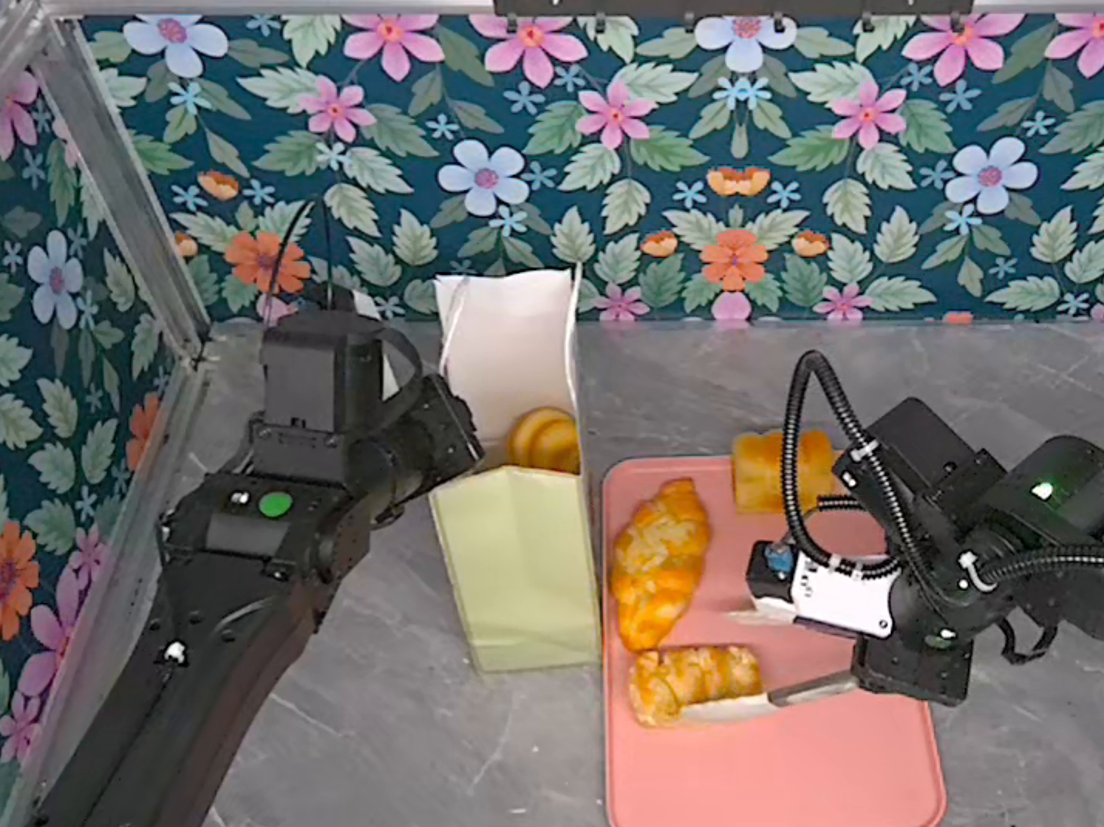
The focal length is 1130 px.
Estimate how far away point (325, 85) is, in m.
1.04
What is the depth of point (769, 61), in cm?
102.4
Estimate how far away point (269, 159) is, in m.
1.10
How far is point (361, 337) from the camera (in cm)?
60.8
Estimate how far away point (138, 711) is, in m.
0.48
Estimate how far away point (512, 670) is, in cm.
97.8
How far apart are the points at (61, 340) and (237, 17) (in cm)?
33.8
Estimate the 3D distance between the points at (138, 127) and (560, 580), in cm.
61.8
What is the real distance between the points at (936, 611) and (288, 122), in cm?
77.3
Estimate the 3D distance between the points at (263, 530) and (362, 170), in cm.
64.4
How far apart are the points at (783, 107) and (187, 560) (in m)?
0.72
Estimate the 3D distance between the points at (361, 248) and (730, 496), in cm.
47.6
